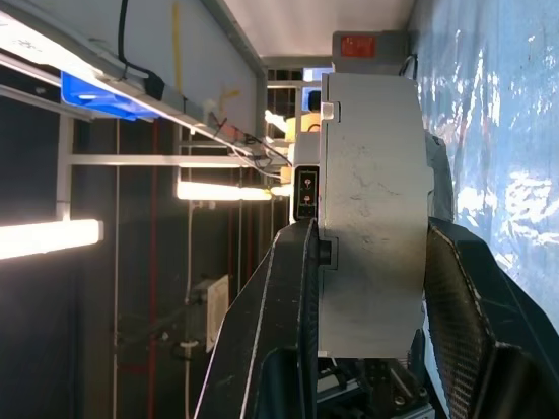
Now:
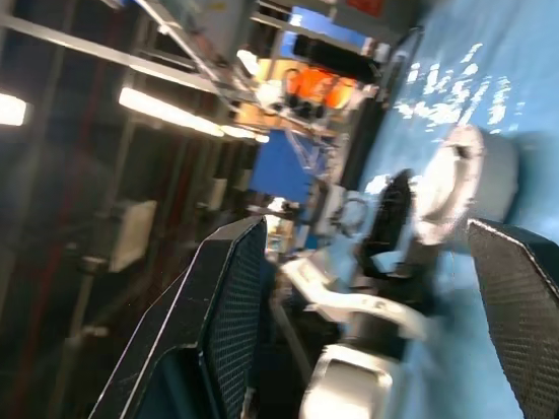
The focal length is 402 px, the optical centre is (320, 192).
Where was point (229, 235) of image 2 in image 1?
on the gripper
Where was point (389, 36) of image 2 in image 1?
[389, 70]
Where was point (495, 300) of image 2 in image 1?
on the gripper
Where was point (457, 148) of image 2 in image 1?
moved
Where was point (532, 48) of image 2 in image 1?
[496, 62]
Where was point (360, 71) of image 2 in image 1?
hidden
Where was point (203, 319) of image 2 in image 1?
on the gripper
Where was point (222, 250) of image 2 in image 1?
on the gripper
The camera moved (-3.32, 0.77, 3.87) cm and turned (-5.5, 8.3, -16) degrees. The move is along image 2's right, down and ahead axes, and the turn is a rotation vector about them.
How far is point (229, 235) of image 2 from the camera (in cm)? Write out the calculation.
Same point in image 1: it moves with the camera, so can't triangulate
Depth ≈ 8.4 cm
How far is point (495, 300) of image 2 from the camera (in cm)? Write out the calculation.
Same point in image 1: it moves with the camera, so can't triangulate
Depth ≈ 8.9 cm
